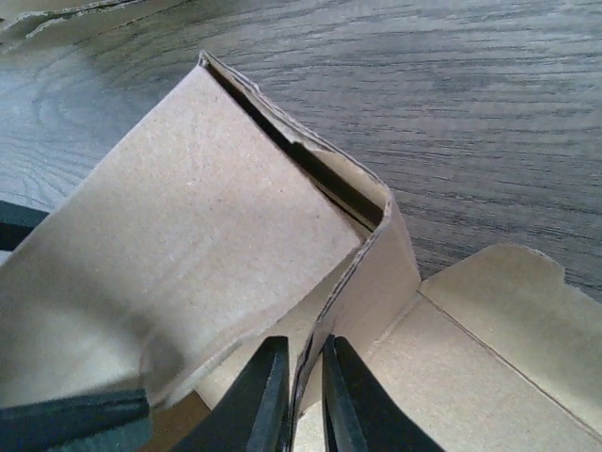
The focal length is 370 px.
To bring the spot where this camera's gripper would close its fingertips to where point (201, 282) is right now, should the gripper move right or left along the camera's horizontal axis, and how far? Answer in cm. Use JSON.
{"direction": "left", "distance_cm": 2.4}

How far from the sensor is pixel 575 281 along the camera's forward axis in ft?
0.410

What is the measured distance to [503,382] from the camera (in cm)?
13.3

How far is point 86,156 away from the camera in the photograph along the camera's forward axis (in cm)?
31.1

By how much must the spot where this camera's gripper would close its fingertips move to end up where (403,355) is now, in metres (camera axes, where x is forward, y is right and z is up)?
(0.058, 0.042, -0.020)

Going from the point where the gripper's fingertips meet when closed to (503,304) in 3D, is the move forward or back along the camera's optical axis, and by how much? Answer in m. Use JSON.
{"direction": "forward", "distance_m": 0.040}

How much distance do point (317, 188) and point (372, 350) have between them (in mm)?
107

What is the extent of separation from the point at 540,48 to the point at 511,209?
0.202ft

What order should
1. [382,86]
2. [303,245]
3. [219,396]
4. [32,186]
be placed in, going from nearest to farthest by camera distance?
[303,245]
[382,86]
[219,396]
[32,186]

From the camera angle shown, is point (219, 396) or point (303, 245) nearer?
point (303, 245)

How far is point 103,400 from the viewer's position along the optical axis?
72mm

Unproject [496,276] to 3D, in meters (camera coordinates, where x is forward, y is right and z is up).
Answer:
(0.138, 0.075, -0.019)

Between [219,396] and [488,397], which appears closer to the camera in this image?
[488,397]

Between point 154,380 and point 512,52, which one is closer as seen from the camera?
point 154,380

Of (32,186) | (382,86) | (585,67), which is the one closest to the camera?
(585,67)

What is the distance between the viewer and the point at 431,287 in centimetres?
15.0

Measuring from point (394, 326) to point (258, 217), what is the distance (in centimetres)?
10.2

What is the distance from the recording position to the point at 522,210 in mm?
135

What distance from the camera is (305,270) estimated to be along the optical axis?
0.076m

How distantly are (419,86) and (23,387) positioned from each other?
0.567 ft

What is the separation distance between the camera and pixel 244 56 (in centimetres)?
22.0

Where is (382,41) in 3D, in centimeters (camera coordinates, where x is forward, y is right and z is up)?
(17.2, 3.9, 8.7)

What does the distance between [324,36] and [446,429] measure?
7.49 inches

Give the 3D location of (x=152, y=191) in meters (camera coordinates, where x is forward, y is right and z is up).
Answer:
(0.085, -0.034, 0.008)

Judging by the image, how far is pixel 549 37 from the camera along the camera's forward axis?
0.135 metres

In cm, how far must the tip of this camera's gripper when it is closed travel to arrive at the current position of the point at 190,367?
2.9
